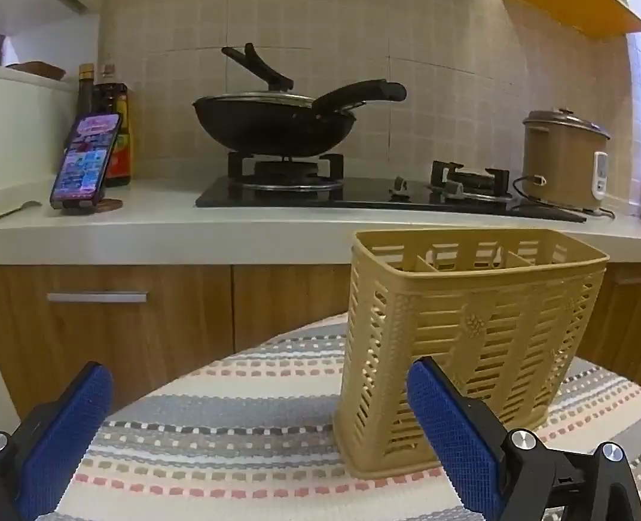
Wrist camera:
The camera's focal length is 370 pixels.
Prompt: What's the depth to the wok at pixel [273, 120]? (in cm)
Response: 55.4cm, roughly.

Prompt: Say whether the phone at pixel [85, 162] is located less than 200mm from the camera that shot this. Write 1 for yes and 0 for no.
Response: 0

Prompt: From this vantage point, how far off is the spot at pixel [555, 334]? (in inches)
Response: Looks like 8.1in.

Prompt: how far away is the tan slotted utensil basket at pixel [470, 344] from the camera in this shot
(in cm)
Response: It's roughly 18.4cm from the lens.

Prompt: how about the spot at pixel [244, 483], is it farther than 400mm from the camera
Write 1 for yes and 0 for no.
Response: 0

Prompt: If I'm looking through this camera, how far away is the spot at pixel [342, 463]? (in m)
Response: The spot at pixel [342, 463] sits about 0.234m away.

